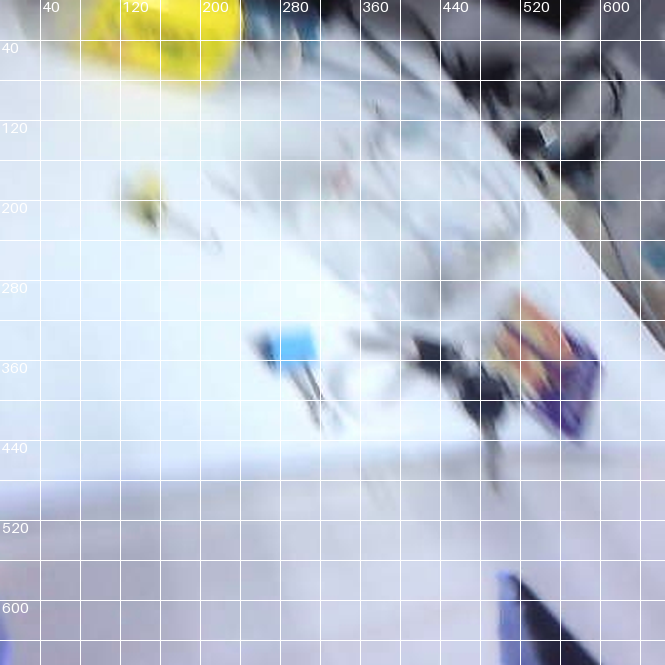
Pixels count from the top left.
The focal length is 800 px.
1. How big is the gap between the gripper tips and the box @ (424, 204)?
Approx. 12.7 inches.
